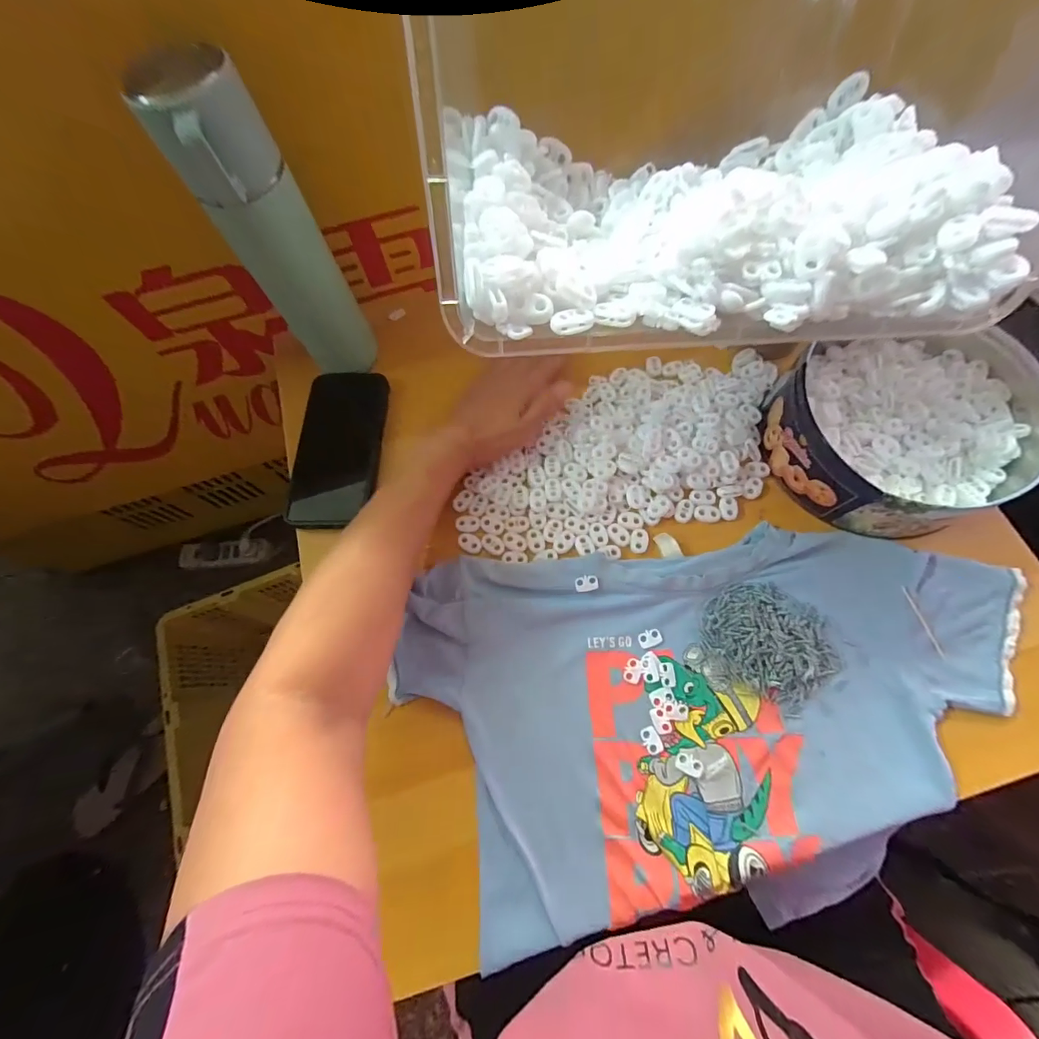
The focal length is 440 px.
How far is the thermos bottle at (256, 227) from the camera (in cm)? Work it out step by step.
Edge pixels: (157, 49), (371, 369)
Actual size ≈ 31.1 cm
Apparent size = √((371 − 157)² + (369 − 49)²) = 385 px
Depth = focal length × actual size ÷ apparent size = 440 × 31.1 ÷ 385 = 35.5 cm
